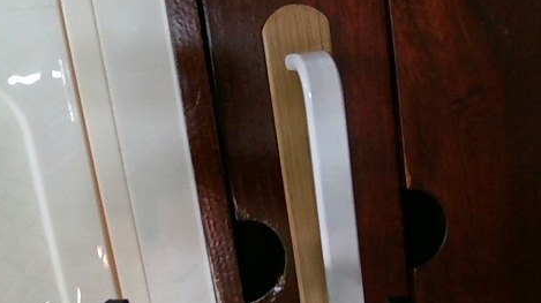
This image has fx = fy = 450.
Q: How far must the end effector move forward until its tips are level with the white bar handle @ (329,240)?
A: approx. 0.6 in
Q: For a straight-on approach to the white bar handle @ (329,240), what lateral and vertical repositioning does the gripper need first?
A: 1.1 in right, 0.4 in up
